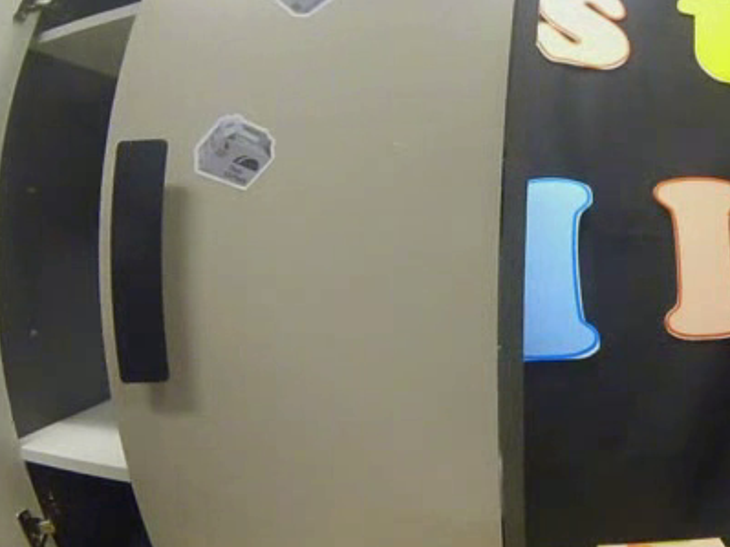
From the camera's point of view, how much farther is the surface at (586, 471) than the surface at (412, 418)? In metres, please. ~0.430 metres
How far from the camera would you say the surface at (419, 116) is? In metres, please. ~0.350 metres
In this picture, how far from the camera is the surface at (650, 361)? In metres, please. ~0.796 metres
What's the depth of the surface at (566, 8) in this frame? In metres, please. ~0.881 metres
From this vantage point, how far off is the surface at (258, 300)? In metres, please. ~0.350 metres
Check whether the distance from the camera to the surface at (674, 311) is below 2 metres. Yep
